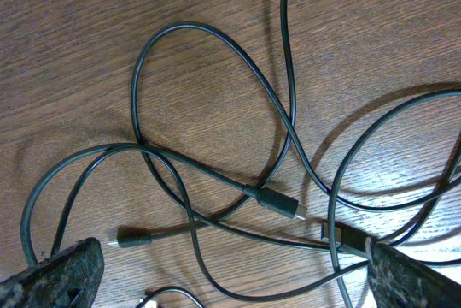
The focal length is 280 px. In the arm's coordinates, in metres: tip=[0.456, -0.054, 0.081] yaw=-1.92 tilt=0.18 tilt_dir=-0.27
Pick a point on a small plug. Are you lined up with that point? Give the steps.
Small plug: pixel (273, 200)
Where the gripper would land: (240, 174)
Error right in the picture ≈ 0.021 m
Error up in the picture ≈ -0.015 m
Picture right, in the arm's axes = (cos(yaw), sin(yaw)) = (cos(-1.92), sin(-1.92)) = (-0.342, -0.940)
Picture up, in the arm's axes = (-sin(yaw), cos(yaw)) = (0.940, -0.342)
Move = error right * picture right + error up * picture up = 0.021 * (-0.342, -0.940) + (-0.015) * (0.940, -0.342) = (-0.021, -0.015) m
Goal = tip + move = (0.456, -0.054) + (-0.021, -0.015) = (0.435, -0.069) m
Length of the move = sqrt((-0.021)^2 + (-0.015)^2) = 0.026 m
Lined up (within 0.02 m)? 0.026 >= 0.02, so no
